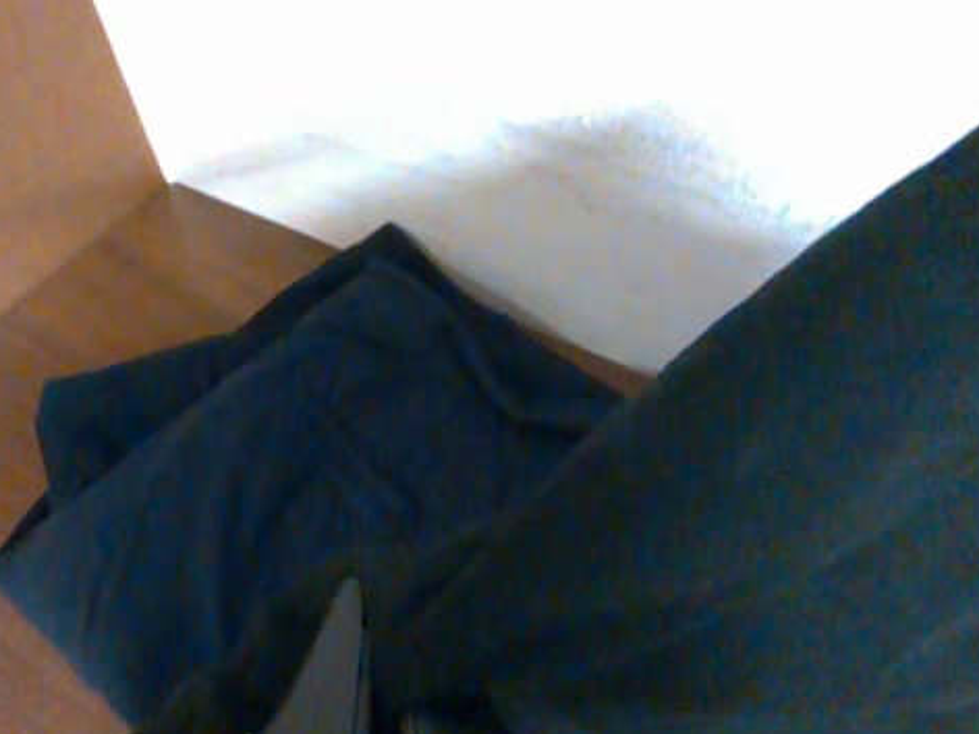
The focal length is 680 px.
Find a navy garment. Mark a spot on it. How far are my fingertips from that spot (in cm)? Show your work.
Where the fingertips would meet: pixel (388, 613), depth ≈ 9.5 cm
Navy garment: pixel (347, 426), depth ≈ 34.3 cm
Ahead = object depth − fingertip depth = 34.3 − 9.5 = 24.8 cm
Right of the fingertips ≈ -2.3 cm
Down from the fingertips ≈ -0.8 cm
Straight-line distance = √(ahead² + right² + down²) = √(24.8² + (-2.3)² + (-0.8)²) = 24.9 cm
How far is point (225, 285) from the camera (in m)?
0.468
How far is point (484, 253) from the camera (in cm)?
39.7
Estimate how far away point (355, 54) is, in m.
0.347
